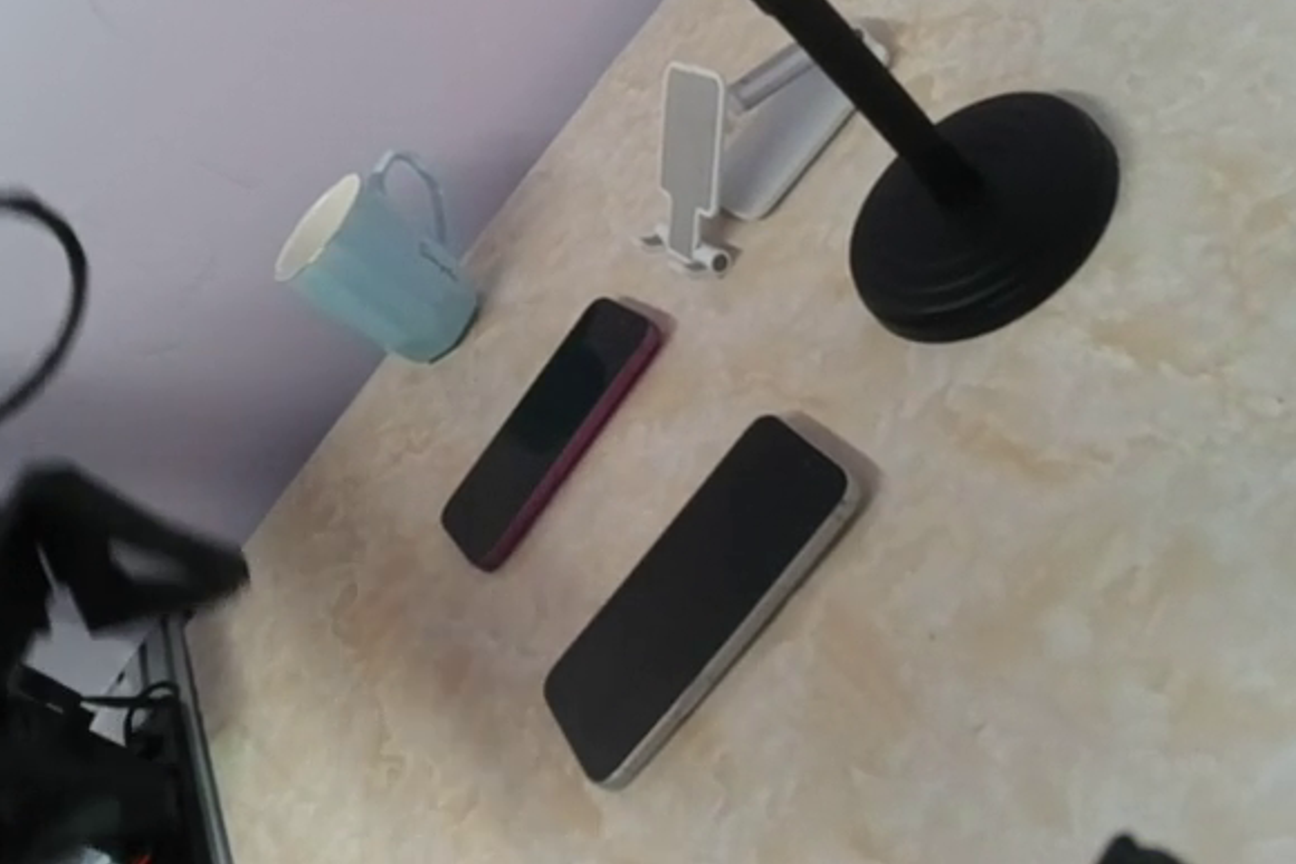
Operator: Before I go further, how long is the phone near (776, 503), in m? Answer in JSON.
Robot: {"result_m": 0.143}
